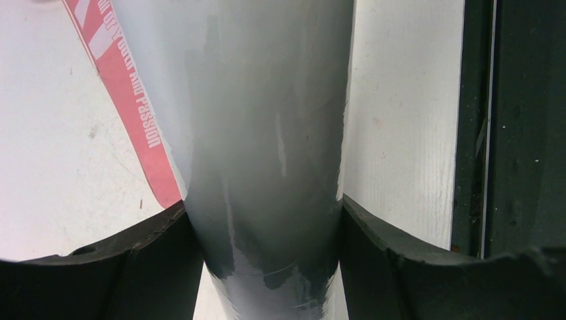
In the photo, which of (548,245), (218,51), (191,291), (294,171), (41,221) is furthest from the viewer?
(41,221)

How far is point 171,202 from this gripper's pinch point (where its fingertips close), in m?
0.217

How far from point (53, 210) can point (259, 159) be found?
1.602ft

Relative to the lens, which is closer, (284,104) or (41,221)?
(284,104)

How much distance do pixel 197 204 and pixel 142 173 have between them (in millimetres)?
317

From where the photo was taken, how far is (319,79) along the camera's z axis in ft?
0.232

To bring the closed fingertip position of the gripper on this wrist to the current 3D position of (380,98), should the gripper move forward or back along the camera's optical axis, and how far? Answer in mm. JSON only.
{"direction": "forward", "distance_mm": 123}

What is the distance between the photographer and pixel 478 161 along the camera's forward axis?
245 mm

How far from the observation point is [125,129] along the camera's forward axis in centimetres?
35.9

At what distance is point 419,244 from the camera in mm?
81

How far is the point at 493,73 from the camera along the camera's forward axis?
9.50 inches

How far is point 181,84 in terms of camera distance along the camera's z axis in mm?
66

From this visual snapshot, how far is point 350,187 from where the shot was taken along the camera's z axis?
28.1cm

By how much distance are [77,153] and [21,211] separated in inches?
6.04

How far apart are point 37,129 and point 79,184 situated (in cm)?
12.4

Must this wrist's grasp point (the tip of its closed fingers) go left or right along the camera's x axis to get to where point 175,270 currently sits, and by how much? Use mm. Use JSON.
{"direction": "left", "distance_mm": 31}

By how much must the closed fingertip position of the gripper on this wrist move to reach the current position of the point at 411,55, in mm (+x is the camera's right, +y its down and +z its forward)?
(124, -117, 113)

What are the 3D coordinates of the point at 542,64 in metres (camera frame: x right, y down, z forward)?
(0.210, -0.080, 0.230)

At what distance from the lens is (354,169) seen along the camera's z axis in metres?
0.280

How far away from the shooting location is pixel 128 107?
0.361 meters

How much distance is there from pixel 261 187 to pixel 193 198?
0.024 meters

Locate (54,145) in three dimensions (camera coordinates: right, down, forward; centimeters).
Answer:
(-33.9, -2.8, 42.6)

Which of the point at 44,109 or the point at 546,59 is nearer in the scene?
the point at 546,59

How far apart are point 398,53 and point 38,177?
0.525 meters

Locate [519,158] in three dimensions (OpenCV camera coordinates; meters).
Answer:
(0.196, -0.004, 0.235)

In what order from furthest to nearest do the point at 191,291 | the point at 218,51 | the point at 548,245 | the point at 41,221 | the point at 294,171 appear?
1. the point at 41,221
2. the point at 548,245
3. the point at 191,291
4. the point at 294,171
5. the point at 218,51

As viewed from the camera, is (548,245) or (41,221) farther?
(41,221)
